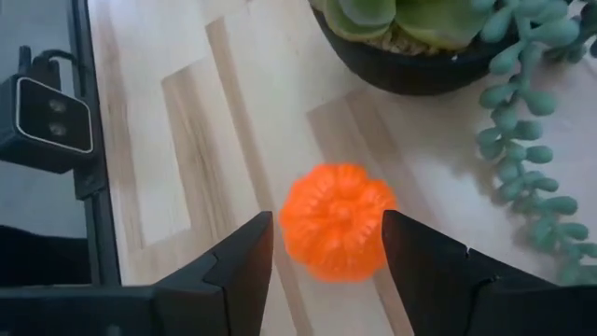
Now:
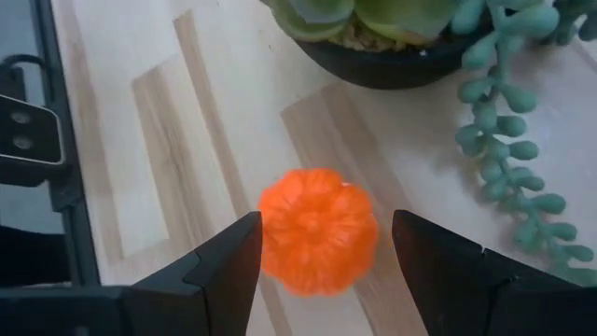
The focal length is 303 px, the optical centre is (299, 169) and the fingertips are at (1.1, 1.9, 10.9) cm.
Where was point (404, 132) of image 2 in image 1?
[424, 137]
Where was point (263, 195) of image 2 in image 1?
[293, 185]
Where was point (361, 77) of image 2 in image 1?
[391, 79]
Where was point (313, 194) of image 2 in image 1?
[344, 185]
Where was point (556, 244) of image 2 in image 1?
[568, 242]
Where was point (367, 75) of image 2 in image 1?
[397, 77]
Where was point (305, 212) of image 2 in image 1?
[336, 201]
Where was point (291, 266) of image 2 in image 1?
[321, 251]
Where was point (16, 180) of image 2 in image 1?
[46, 165]
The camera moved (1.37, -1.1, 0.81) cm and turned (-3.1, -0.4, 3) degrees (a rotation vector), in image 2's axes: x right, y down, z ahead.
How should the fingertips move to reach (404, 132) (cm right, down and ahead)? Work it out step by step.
Match in image 1: (424, 137)
Lens distortion: small
Without the rotation = (424, 137) rotated by (3.1, 0.4, -3) degrees = (425, 114)
Shift in x = 425 - 404 = 21 px
Pixels from centre = 425 - 299 = 126 px
Depth = (focal length * move right - pixels from centre * move ahead) / shift = (303 * 1.37 - 126 * 0.81) / 21 = (415.11 - 102.06) / 21 = 313.05 / 21 = 14.9 cm
Right of the camera = (x - centre x) * depth / focal length = (404 - 299) * 14.9 / 303 = 5.2 cm
Down from the camera = (y - centre y) * depth / focal length = (132 - 169) * 14.9 / 303 = -1.8 cm
From the fingertips = (right, down, depth) - fingertips = (5.2, -1.8, 14.9) - (1.1, 1.9, 10.9) = (4.1, -3.7, 4.0) cm
Would the fingertips close on that exact spot? no
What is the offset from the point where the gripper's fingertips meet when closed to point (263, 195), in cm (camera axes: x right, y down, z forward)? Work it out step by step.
Match in image 1: (293, 185)
Lens distortion: small
Without the rotation = (293, 185) rotated by (3.1, 0.4, -3) degrees = (296, 169)
Shift in x = 296 - 263 = 33 px
Pixels from centre = 296 - 299 = -3 px
Depth = (focal length * move right - pixels from centre * move ahead) / shift = (303 * 1.37 - (-3) * 0.81) / 33 = (415.11 - (-2.43)) / 33 = 417.54 / 33 = 12.7 cm
Right of the camera = (x - centre x) * depth / focal length = (263 - 299) * 12.7 / 303 = -1.5 cm
Down from the camera = (y - centre y) * depth / focal length = (195 - 169) * 12.7 / 303 = 1.1 cm
From the fingertips = (right, down, depth) - fingertips = (-1.5, 1.1, 12.7) - (1.1, 1.9, 10.9) = (-2.6, -0.8, 1.8) cm
Would the fingertips close on that exact spot? no
